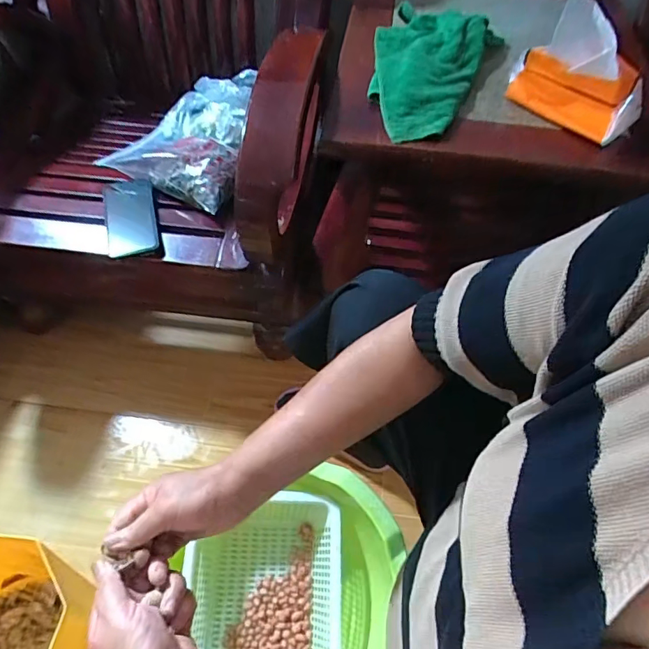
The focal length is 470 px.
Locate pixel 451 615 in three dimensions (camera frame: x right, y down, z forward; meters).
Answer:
(0.092, 0.211, 0.334)

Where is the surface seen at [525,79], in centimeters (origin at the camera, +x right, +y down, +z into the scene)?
(26.9, -32.7, 63.7)

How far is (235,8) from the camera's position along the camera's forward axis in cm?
102.9

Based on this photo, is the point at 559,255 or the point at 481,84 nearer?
the point at 559,255

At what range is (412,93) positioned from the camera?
25.37 inches

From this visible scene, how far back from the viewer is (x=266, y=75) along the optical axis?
66.0 cm

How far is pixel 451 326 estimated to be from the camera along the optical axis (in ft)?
1.21

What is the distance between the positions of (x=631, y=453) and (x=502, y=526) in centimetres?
8.8

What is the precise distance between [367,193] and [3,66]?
0.85 meters

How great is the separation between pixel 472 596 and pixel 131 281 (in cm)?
73.2

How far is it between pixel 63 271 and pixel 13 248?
7.7cm

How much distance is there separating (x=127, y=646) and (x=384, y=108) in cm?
64.0

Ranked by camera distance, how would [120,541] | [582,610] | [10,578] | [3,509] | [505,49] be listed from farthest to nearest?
[3,509]
[505,49]
[10,578]
[120,541]
[582,610]

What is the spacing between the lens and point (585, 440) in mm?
237

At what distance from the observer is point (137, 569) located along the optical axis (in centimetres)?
41.0

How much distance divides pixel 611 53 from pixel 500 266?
0.39 metres

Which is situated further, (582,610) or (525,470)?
(525,470)

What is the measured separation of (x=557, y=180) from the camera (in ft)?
2.13

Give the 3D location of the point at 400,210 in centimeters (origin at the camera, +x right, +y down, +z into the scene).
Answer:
(15.7, -23.5, 98.3)

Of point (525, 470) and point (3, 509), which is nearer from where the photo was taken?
point (525, 470)

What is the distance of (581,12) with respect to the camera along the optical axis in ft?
1.79

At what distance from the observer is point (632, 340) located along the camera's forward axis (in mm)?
226

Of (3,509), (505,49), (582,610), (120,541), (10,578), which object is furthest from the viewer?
(3,509)
